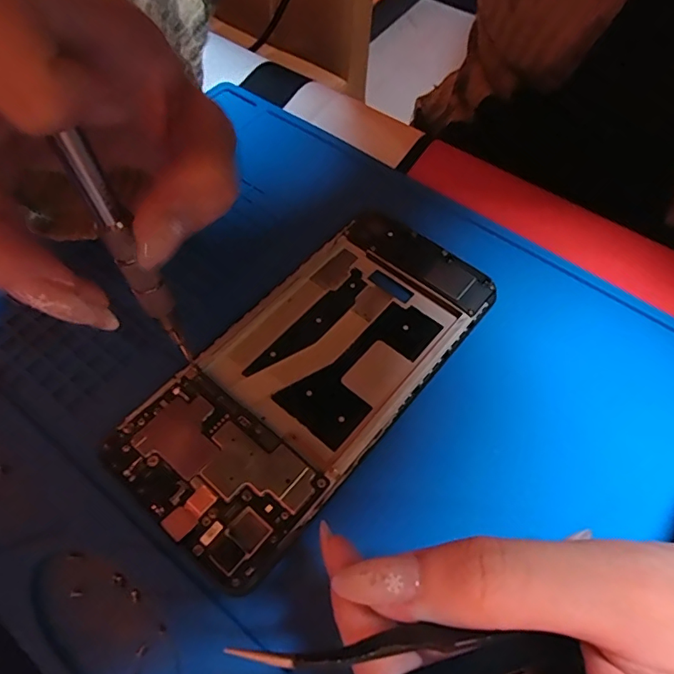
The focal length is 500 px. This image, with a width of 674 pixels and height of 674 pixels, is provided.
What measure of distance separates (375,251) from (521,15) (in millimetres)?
149

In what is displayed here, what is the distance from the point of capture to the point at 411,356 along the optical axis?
0.631ft

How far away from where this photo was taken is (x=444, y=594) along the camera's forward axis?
10.2 centimetres

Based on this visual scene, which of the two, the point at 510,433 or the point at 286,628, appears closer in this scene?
the point at 286,628

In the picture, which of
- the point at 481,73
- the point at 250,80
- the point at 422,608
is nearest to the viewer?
the point at 422,608

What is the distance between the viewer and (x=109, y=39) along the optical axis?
11.2cm

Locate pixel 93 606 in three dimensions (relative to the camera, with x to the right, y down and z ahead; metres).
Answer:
(-0.072, 0.080, 0.149)

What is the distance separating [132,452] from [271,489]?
49mm

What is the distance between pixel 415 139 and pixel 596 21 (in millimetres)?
91

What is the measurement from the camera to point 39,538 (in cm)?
15.7

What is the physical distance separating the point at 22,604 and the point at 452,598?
0.424 feet

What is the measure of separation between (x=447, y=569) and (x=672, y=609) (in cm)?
4.2

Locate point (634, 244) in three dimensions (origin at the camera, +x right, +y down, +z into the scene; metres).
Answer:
(0.138, -0.043, 0.232)

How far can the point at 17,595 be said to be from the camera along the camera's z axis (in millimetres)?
150

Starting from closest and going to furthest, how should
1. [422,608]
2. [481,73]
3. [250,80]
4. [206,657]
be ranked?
[422,608]
[206,657]
[250,80]
[481,73]

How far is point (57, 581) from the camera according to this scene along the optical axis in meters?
0.15

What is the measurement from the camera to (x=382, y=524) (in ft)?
0.54

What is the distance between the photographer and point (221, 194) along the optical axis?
0.444ft

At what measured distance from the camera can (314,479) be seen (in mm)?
165

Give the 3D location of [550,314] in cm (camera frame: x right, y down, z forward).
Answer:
(8.9, -0.9, 20.9)

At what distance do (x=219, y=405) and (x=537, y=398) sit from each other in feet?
0.40

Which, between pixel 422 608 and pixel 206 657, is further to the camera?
pixel 206 657

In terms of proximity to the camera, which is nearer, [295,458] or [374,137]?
[295,458]
